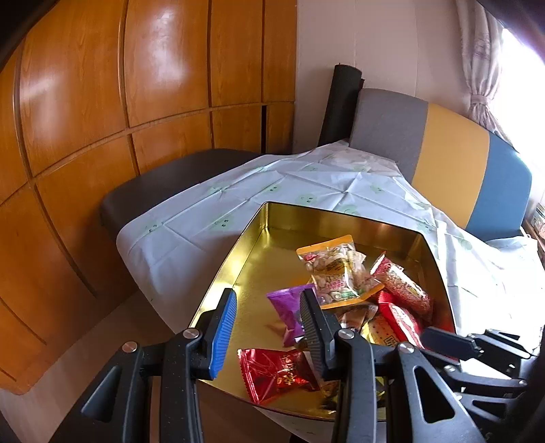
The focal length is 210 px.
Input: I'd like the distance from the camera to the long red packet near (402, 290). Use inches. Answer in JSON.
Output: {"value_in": 8.0}
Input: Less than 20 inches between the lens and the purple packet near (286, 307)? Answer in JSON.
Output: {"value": true}
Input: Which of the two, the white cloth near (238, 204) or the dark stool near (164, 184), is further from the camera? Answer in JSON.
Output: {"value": "dark stool"}
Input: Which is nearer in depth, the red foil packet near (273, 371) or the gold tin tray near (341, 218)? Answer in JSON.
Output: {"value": "red foil packet"}
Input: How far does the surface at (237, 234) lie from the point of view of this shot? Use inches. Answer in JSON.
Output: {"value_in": 13.8}
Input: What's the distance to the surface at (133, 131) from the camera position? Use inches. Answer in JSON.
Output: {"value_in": 21.1}
